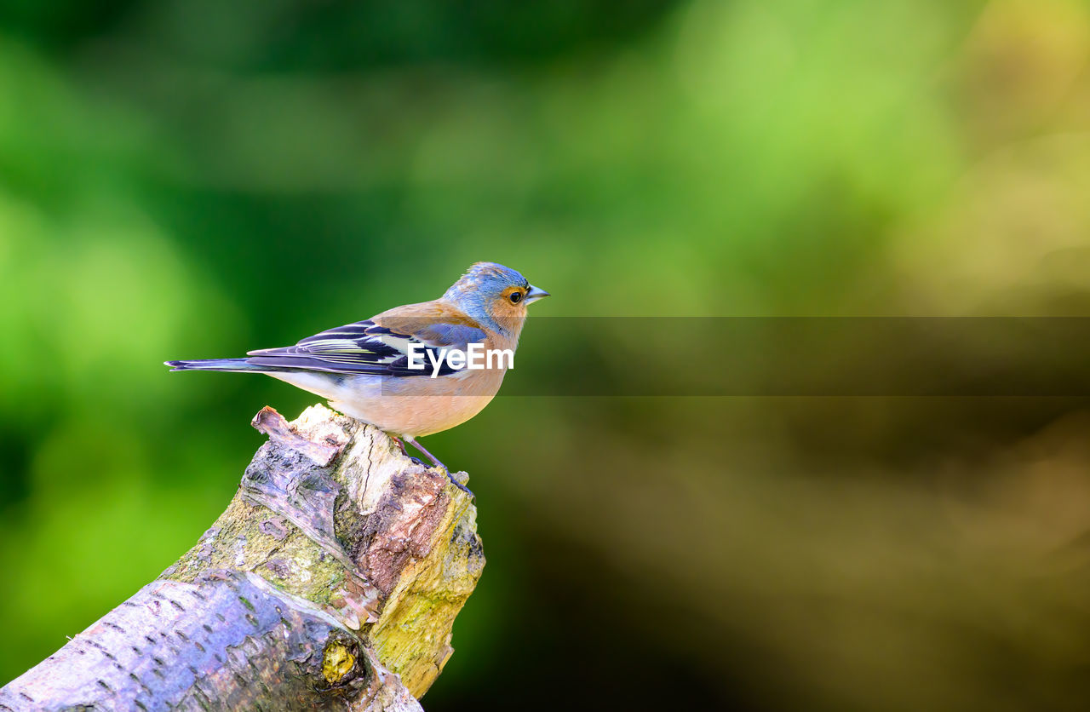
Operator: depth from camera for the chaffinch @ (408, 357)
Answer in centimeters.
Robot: Approx. 40.2cm.
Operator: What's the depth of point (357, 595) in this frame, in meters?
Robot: Approx. 0.305m.
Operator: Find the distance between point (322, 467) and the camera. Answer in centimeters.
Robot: Approx. 32.7cm.
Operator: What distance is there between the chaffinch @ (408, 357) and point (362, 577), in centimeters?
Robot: Approx. 11.2cm.
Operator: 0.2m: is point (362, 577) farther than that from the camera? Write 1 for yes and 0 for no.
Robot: 1
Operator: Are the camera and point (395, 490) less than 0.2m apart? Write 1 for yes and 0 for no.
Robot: 0
